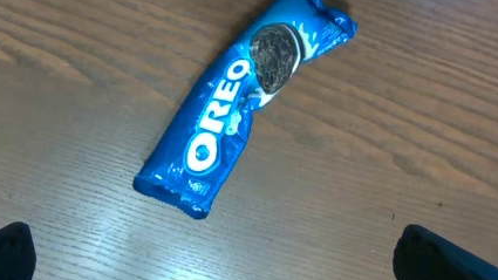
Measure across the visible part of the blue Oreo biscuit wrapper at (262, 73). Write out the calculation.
Physical size ~ 18.7 cm
Edge pixels: (160, 199), (323, 0)
Size in the image = sqrt((323 - 160)**2 + (199 - 0)**2) = 257 px
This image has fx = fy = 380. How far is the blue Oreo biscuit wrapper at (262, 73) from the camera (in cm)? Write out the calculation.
Depth = focal length * physical size / size in the image = 380 * 18.7 / 257 = 27.6 cm
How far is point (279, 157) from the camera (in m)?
0.298
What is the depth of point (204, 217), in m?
0.288
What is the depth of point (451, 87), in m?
0.297
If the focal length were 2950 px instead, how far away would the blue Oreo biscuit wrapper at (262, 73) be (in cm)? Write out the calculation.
Depth = focal length * physical size / size in the image = 2950 * 18.7 / 257 = 214.6 cm
